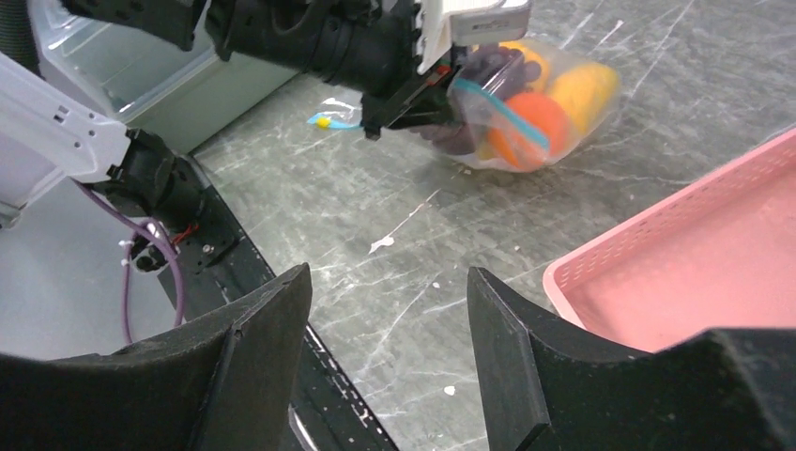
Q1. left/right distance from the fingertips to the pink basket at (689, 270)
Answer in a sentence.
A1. The lateral shift required before the jaws line up with the pink basket at (689, 270) is 274 mm right.

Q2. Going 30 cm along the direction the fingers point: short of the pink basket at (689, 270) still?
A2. Nope

